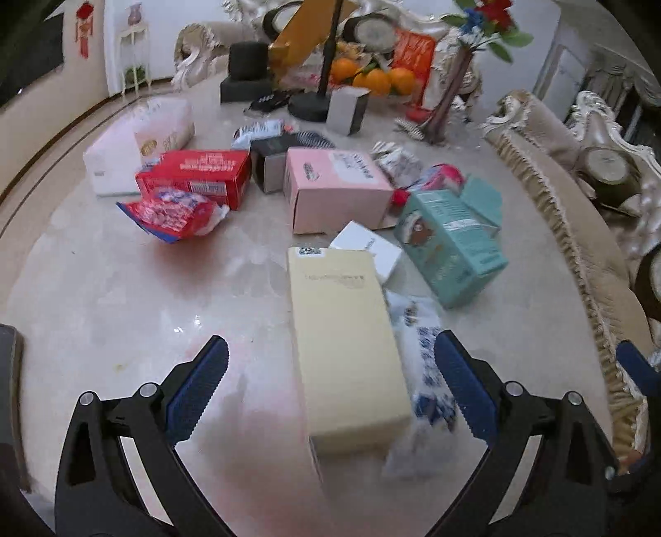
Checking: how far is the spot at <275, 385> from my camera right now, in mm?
137 mm
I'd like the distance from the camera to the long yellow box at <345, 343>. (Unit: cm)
10.9 cm
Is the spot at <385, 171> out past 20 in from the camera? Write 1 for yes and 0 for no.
0
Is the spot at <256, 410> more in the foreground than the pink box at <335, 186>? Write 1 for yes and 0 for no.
1
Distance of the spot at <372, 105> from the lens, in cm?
45.2 cm
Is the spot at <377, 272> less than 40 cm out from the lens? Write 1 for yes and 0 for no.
1
